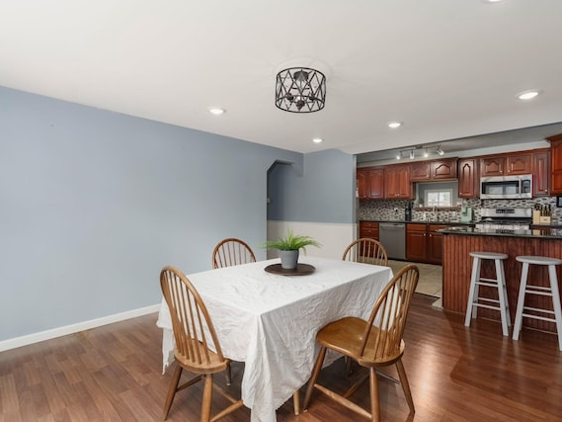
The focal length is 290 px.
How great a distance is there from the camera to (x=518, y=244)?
9.37 ft

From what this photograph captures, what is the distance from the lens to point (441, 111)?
290cm

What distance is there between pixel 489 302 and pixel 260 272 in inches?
103

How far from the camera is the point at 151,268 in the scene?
11.0 ft

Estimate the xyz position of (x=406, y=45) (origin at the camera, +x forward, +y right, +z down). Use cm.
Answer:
(174, 77, -101)

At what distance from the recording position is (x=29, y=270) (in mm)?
2611

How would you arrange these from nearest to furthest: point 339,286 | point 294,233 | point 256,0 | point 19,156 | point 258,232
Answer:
point 256,0, point 339,286, point 19,156, point 258,232, point 294,233

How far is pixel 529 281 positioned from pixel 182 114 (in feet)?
12.9

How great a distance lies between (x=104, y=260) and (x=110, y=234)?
0.26 meters

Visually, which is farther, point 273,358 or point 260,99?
point 260,99

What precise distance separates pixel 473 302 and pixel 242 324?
2.71 meters

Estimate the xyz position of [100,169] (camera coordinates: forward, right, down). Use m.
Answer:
(2.98, -1.80, -0.42)

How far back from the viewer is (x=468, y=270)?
10.2 feet

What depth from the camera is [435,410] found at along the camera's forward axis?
164 cm

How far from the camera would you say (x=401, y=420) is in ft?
5.17

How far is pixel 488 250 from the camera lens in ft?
9.90

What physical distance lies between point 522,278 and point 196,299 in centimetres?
287

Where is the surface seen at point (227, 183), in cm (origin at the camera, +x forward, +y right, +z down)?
(405, -73, -38)

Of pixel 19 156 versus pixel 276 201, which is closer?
pixel 19 156

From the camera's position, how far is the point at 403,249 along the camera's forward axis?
6.06 m

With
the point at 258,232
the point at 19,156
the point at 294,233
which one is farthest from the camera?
the point at 294,233

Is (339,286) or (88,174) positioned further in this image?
(88,174)

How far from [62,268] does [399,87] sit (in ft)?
11.1
